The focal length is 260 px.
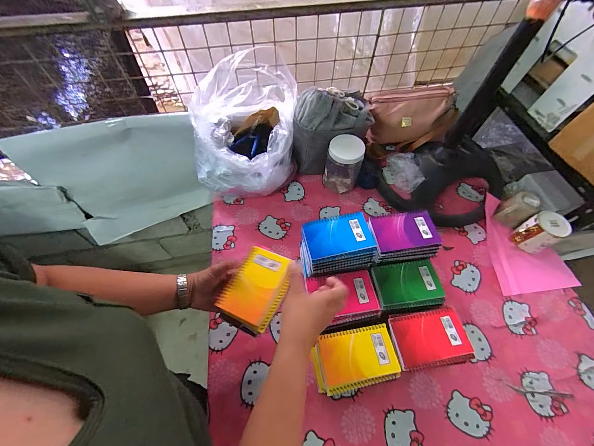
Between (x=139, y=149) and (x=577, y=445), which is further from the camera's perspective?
(x=139, y=149)

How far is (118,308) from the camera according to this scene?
0.284 m

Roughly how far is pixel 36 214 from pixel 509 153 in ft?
5.508

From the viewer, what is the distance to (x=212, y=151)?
71.9 centimetres

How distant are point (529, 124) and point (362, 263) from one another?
0.685m

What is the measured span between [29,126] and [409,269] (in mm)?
1050

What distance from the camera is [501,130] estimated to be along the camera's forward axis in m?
1.050

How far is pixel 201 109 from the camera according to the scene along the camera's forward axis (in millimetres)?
683

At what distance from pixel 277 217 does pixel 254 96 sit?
35.5 cm

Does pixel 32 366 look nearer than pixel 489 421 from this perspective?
Yes

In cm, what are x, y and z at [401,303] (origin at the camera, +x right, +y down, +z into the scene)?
(20.9, 16.1, 51.8)

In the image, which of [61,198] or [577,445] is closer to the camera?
[577,445]

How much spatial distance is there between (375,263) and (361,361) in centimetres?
19.1

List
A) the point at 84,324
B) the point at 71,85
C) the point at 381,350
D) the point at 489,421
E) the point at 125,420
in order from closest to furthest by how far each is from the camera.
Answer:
1. the point at 125,420
2. the point at 84,324
3. the point at 381,350
4. the point at 489,421
5. the point at 71,85

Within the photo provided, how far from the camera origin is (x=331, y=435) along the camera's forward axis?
513mm

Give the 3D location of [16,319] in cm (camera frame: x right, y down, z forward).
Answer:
(-21.0, 7.2, 19.4)

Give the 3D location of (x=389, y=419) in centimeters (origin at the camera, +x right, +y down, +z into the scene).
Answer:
(18.8, 39.7, 52.4)

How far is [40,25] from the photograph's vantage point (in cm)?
53.1

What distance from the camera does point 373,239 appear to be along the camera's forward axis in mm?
520

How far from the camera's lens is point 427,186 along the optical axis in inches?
30.57

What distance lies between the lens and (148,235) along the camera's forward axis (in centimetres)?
114.7

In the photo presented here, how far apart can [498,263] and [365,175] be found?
42.8cm

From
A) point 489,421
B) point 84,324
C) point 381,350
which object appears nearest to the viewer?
point 84,324
